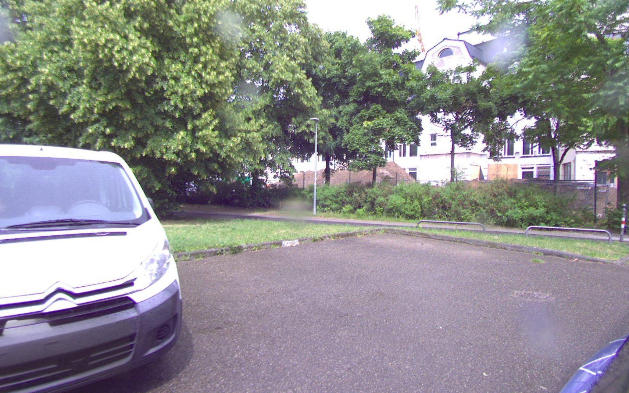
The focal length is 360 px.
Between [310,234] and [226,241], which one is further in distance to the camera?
[310,234]

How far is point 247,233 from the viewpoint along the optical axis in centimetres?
1003

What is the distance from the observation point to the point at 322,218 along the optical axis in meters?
16.1

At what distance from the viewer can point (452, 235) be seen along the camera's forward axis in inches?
404

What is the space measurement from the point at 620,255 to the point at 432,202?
842cm

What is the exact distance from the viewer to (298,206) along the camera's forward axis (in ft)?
68.5

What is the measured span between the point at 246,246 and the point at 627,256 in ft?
26.9

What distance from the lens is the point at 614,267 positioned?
709 centimetres

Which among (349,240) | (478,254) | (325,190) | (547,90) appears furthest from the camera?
(325,190)

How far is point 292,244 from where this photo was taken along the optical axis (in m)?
9.09

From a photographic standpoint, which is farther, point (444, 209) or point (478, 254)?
point (444, 209)

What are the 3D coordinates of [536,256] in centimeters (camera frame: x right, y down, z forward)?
(465, 120, 791)

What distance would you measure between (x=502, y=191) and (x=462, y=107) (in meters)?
4.55

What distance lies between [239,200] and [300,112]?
707 centimetres

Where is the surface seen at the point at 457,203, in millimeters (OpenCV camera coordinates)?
(5831, 282, 15187)

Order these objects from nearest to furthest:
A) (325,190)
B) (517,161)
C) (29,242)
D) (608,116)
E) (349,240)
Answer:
(29,242), (349,240), (608,116), (325,190), (517,161)

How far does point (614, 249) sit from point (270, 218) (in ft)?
36.2

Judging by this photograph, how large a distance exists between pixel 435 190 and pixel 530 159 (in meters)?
35.3

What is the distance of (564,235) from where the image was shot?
12040 millimetres

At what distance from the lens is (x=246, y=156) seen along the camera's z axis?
14110 millimetres

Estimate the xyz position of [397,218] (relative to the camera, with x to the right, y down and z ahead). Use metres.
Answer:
(3.58, 0.93, 16.12)

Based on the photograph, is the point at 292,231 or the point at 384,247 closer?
the point at 384,247

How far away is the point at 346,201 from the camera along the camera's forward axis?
60.9 ft
